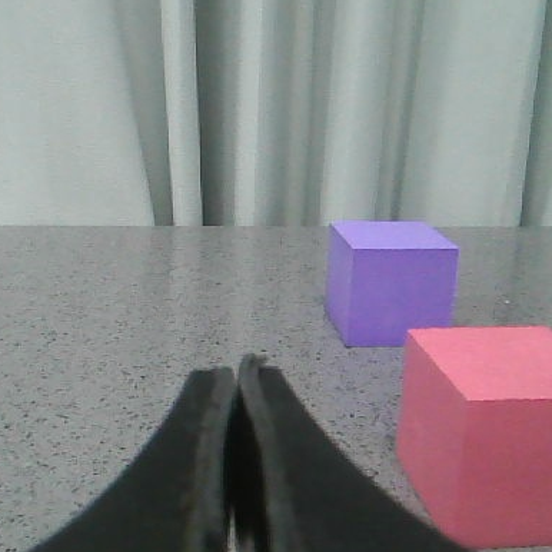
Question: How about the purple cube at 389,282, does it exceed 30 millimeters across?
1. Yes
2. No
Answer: 1

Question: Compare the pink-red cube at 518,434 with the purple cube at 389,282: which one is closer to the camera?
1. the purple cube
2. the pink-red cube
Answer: 2

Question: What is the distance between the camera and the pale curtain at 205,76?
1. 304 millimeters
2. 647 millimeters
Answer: 2

